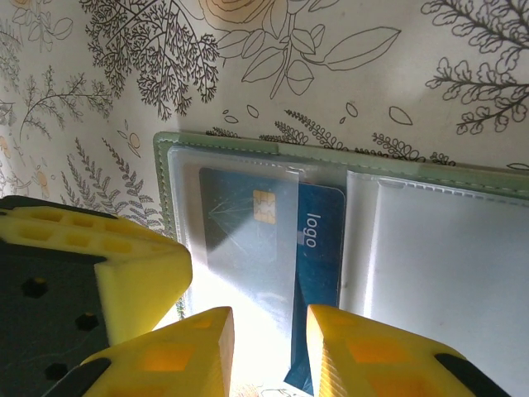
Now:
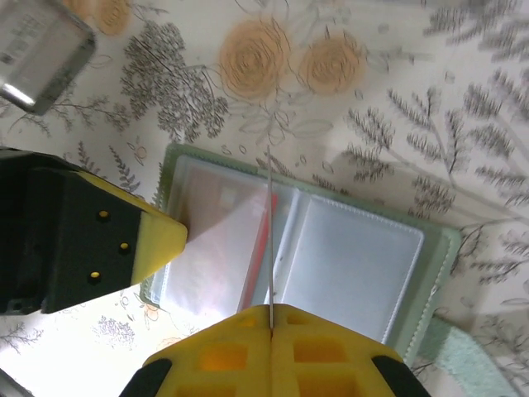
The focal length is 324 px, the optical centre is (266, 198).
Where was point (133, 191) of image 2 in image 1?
[139, 192]
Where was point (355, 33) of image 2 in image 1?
out of view
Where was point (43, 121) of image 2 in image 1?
[40, 121]
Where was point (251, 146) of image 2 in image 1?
[264, 104]
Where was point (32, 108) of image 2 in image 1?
moved
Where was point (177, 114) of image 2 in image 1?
[158, 77]
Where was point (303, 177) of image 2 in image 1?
[358, 143]
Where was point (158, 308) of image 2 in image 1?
hidden
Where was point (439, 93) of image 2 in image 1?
out of view
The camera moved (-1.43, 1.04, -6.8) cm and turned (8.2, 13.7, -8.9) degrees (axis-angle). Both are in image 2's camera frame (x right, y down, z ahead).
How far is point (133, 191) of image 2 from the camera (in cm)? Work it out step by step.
In image 1: (139, 192)
Lens distortion: small
Corrected for the turn = (139, 192) rotated by (-8.2, -13.7, 8.9) degrees = (37, 212)
Parallax in x = 37 - 133 = -96 px
Pixels from centre = 37 - 266 = -229 px
Depth = (focal length * move right - pixels from centre * move ahead) / parallax = (324 * (-1.43) - (-229) * (-6.8)) / (-96) = (-463.32 - 1557.2) / (-96) = -2020.52 / (-96) = 21.0 cm
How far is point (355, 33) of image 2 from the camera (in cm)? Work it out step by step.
In image 1: out of view, so can't triangulate
Depth by eye ≈ 14.8 cm
